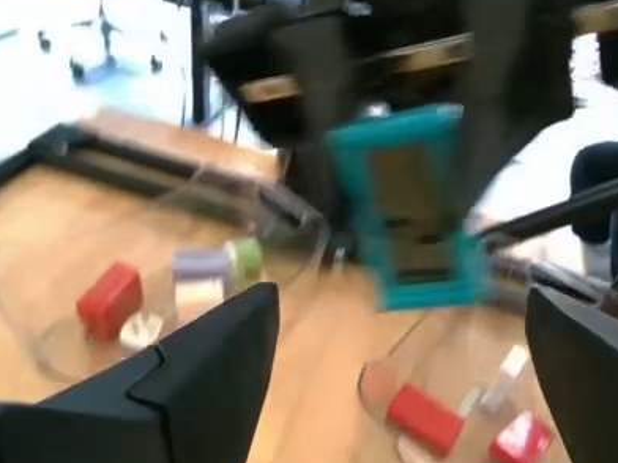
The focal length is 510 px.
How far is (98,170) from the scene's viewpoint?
0.662 meters

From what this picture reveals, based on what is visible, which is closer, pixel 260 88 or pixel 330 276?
pixel 260 88

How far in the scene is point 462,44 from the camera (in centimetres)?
18.1

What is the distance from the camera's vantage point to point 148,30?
3032 millimetres

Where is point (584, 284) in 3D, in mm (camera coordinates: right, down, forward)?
(289, 56, 512)

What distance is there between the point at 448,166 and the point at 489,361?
427mm

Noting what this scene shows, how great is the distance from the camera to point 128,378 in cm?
6.7

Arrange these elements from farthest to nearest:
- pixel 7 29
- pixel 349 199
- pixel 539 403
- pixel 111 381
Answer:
pixel 7 29, pixel 539 403, pixel 349 199, pixel 111 381

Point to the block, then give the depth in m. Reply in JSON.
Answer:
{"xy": [404, 229], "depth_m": 0.157}

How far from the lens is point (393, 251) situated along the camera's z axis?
6.35 inches

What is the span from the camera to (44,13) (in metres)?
3.082

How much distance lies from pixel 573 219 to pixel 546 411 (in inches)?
7.34

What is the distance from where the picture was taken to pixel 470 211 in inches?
5.74

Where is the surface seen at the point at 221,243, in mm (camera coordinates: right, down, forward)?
(-101, 13, 610)

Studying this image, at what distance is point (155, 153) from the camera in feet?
2.292

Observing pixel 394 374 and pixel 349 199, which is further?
pixel 394 374

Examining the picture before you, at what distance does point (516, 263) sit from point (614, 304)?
106 millimetres

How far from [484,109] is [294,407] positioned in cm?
37.6
